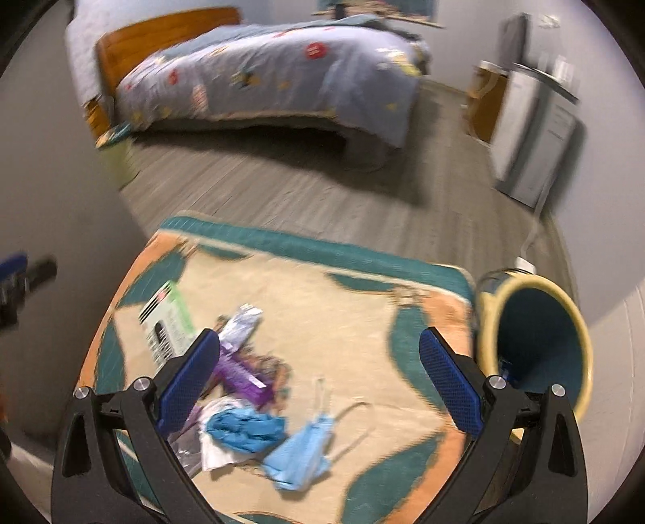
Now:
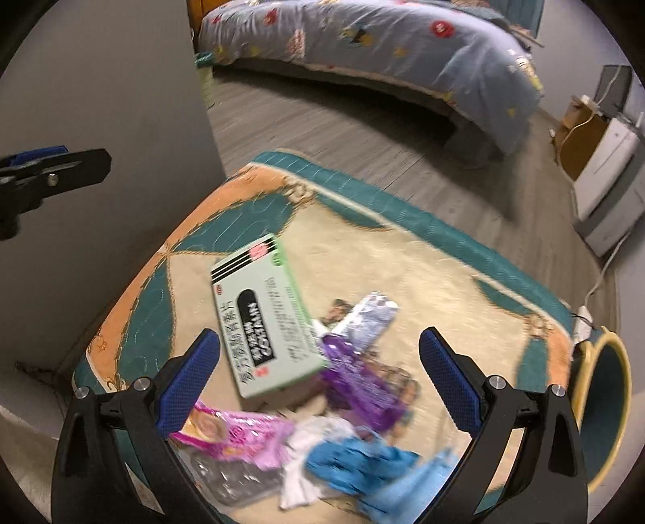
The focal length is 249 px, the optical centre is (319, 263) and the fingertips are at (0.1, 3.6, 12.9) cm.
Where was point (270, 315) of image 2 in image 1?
[171, 333]
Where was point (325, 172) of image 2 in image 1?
[205, 225]
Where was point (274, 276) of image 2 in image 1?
[171, 308]
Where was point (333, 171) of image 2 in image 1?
[211, 222]
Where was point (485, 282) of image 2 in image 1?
[338, 273]
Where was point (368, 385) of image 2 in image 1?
[247, 372]
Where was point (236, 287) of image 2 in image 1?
[152, 322]
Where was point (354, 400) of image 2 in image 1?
[235, 382]
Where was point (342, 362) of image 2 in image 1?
[225, 359]
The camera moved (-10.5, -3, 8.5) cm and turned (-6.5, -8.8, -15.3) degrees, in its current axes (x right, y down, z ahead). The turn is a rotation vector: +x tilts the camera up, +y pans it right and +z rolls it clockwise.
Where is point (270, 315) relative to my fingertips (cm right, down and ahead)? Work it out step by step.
Same point in image 1: (171, 333)
Lens distortion: too large to triangulate
Estimated depth ≈ 18.2 cm
Right of the camera ≈ -3.7 cm
Down from the camera ≈ 3.9 cm
From the fingertips = (right, down, depth) - fingertips = (-3.7, 3.9, 18.2) - (0.1, 3.6, 12.9) = (-3.8, 0.3, 5.3) cm
Is that point where the fingertips would close? no
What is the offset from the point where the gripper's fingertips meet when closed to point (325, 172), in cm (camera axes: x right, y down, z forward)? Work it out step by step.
Same point in image 1: (205, 225)
Lens distortion: too large to triangulate
Estimated depth ≈ 29.2 cm
Right of the camera ≈ 0.7 cm
Down from the camera ≈ -11.3 cm
From the fingertips = (right, down, depth) - fingertips = (0.7, -11.3, 29.2) - (0.1, 3.6, 12.9) = (0.6, -14.9, 16.3) cm
Is that point where the fingertips would close? no
